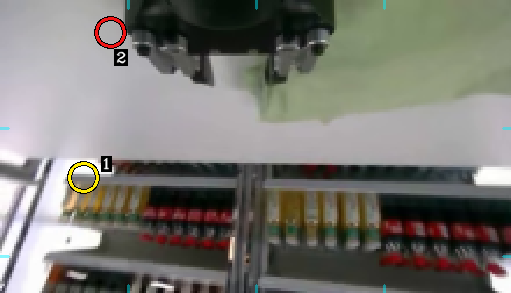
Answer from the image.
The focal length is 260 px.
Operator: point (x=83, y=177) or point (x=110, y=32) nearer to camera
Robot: Point (x=110, y=32), I think.
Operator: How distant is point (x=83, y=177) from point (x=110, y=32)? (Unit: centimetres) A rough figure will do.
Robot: Estimated: 127 centimetres.
